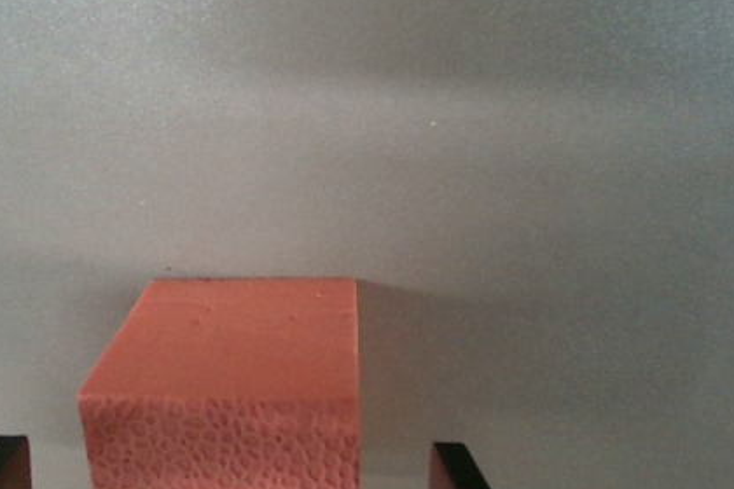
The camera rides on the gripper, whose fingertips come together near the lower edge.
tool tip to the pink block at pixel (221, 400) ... 3.6 centimeters
